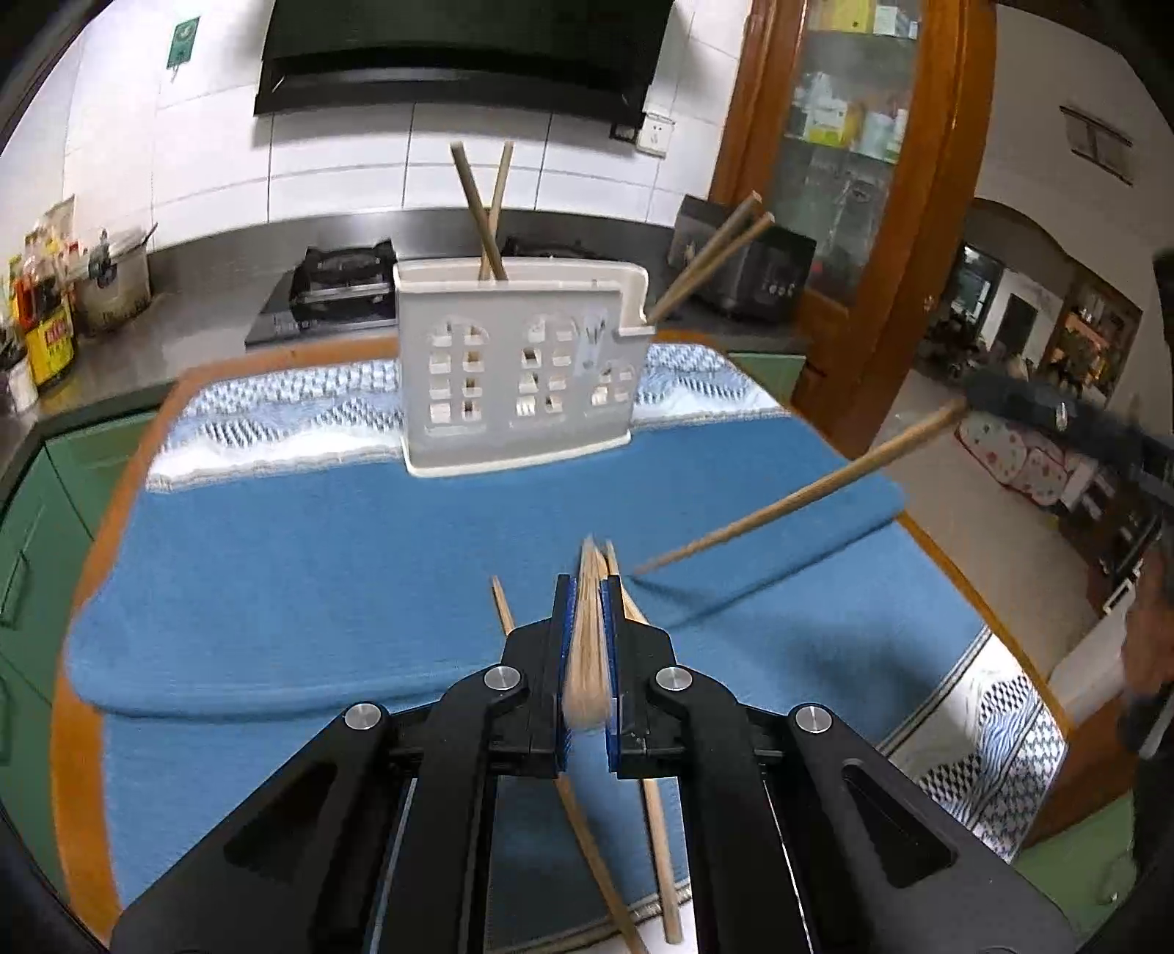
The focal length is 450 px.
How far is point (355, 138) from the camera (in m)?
0.68
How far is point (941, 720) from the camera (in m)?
0.21
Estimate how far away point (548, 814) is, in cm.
16.5
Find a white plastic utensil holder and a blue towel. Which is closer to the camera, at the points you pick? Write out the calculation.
White plastic utensil holder: pixel (514, 375), depth ≈ 29.7 cm
Blue towel: pixel (367, 573), depth ≈ 24.3 cm
Depths: 24.3 < 29.7
Answer: blue towel
